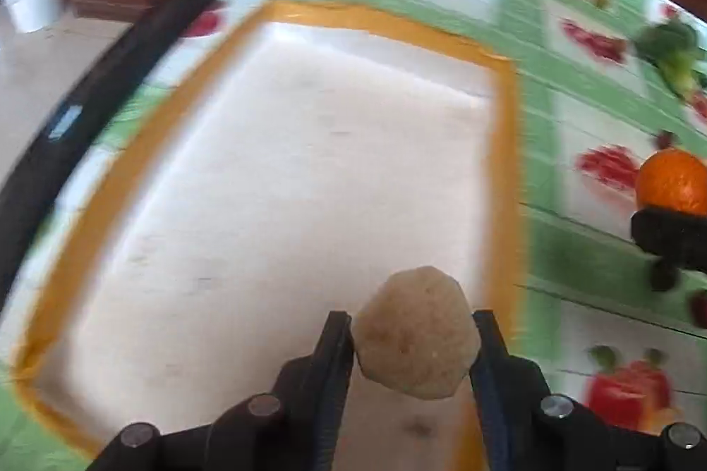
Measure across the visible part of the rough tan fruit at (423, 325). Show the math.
Physical size: about 3.2 cm
Endpoints: (385, 385), (453, 279)
Apparent size = sqrt((453 - 385)^2 + (385 - 279)^2) = 126 px
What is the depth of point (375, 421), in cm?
17.3
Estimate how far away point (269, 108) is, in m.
0.254
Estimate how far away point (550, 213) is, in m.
0.271
